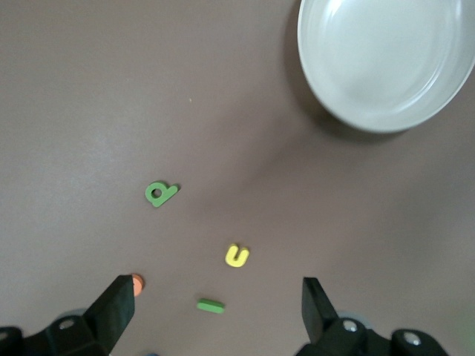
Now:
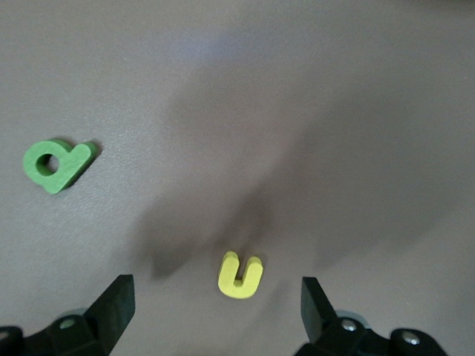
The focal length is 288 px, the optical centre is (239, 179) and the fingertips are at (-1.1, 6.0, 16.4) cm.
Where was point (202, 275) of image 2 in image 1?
[218, 253]
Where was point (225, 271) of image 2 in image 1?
[230, 252]
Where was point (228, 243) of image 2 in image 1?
[233, 239]
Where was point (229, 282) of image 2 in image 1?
[231, 258]
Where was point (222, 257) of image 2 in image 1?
[229, 245]
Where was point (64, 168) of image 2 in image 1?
[163, 196]
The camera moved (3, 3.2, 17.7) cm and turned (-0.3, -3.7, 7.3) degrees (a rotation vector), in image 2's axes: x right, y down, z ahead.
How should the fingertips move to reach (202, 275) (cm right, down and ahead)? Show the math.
Same point in image 1: (218, 253)
Lens distortion: small
With the camera's turn undone = (218, 253) rotated by (0.3, 3.7, -7.3) degrees = (246, 252)
Disparity in x = 246 - 202 = 44 px
Pixels from centre = 246 - 239 = 7 px
Depth = (focal length × move right - pixels from centre × move ahead) / disparity = (288 × 3 - 7 × 17.7) / 44 = (864 - 123.9) / 44 = 740.1 / 44 = 16.8 cm
Right of the camera = (x - centre x) × depth / focal length = (202 - 239) × 16.8 / 288 = -2.2 cm
Down from the camera = (y - centre y) × depth / focal length = (275 - 179) × 16.8 / 288 = 5.6 cm
From the fingertips = (right, down, depth) - fingertips = (-2.2, 5.6, 16.8) - (-1.1, 6.0, 16.4) = (-1.1, -0.4, 0.4) cm
If I closed now, would that point be between the fingertips? yes
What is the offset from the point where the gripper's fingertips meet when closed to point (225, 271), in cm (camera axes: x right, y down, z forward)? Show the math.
Same point in image 1: (230, 252)
Lens distortion: small
With the camera's turn undone = (230, 252) rotated by (0.3, 3.7, -7.3) degrees = (258, 250)
Disparity in x = 258 - 225 = 33 px
Pixels from centre = 258 - 239 = 19 px
Depth = (focal length × move right - pixels from centre × move ahead) / disparity = (288 × 3 - 19 × 17.7) / 33 = (864 - 336.3) / 33 = 527.7 / 33 = 16.0 cm
Right of the camera = (x - centre x) × depth / focal length = (225 - 239) × 16.0 / 288 = -0.8 cm
Down from the camera = (y - centre y) × depth / focal length = (271 - 179) × 16.0 / 288 = 5.1 cm
From the fingertips = (right, down, depth) - fingertips = (-0.8, 5.1, 16.0) - (-1.1, 6.0, 16.4) = (0.3, -0.9, -0.4) cm
If I closed now, would that point be between the fingertips? yes
